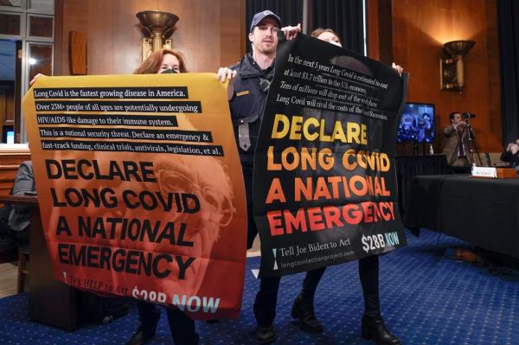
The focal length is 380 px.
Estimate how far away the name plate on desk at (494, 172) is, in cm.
270.9
